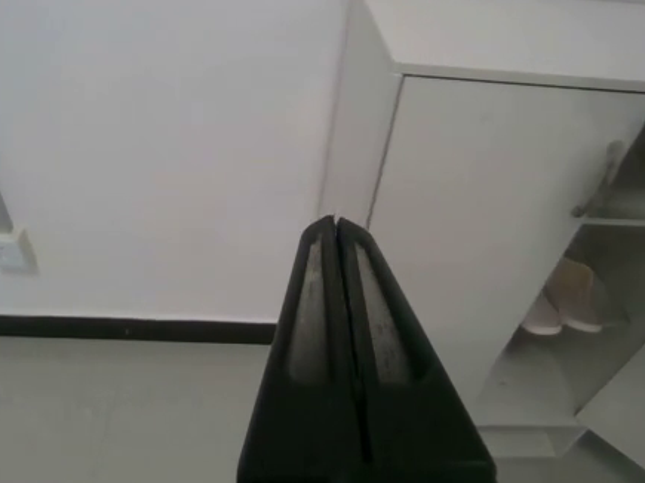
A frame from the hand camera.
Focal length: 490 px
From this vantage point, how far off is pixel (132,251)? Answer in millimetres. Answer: 937 millimetres
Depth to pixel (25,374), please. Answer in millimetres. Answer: 1023 millimetres
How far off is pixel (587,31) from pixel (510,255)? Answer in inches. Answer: 10.1 inches
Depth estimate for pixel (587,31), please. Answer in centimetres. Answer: 54.5 centimetres
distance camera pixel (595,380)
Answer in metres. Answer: 0.912 metres
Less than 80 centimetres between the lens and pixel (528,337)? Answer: no
